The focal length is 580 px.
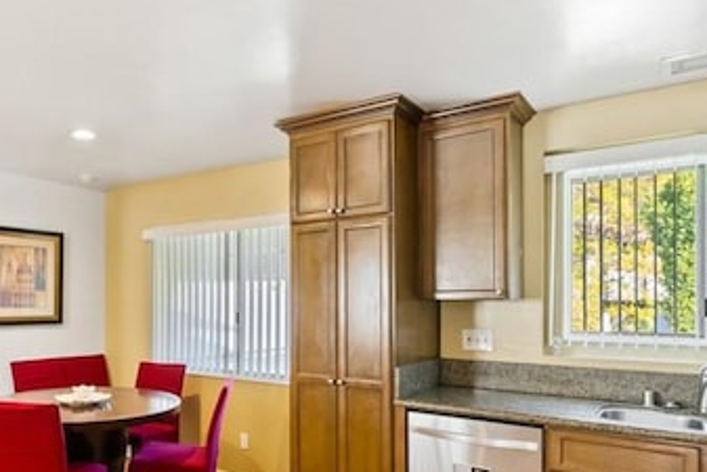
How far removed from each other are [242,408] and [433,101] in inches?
97.9

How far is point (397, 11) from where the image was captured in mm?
2254

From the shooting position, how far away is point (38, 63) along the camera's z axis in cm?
245

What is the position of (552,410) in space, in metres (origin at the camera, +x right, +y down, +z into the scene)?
(0.87, 0.80, 2.74)

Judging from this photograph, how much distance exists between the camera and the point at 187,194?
456 cm

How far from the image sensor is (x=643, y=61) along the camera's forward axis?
9.24ft

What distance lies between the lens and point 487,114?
3190mm

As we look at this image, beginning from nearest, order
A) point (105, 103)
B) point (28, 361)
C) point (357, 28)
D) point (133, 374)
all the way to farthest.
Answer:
point (357, 28), point (105, 103), point (28, 361), point (133, 374)

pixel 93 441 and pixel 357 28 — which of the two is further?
pixel 93 441

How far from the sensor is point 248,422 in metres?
4.10

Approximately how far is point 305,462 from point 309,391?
403 mm

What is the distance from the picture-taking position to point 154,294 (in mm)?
4713

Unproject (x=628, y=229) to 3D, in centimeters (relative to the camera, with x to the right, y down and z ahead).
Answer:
(132, 0, 318)

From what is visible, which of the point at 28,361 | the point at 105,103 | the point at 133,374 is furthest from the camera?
the point at 133,374

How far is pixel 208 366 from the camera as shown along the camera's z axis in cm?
435

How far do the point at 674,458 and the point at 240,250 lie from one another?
2.90 metres

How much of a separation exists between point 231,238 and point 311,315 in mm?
1384

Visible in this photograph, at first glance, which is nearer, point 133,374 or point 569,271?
point 569,271

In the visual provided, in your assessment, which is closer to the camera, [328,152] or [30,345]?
[328,152]

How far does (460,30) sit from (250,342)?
8.56 ft

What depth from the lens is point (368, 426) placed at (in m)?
2.99

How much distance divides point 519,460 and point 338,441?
916mm

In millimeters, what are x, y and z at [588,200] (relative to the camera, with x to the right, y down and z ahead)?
(1162, -156, 3277)
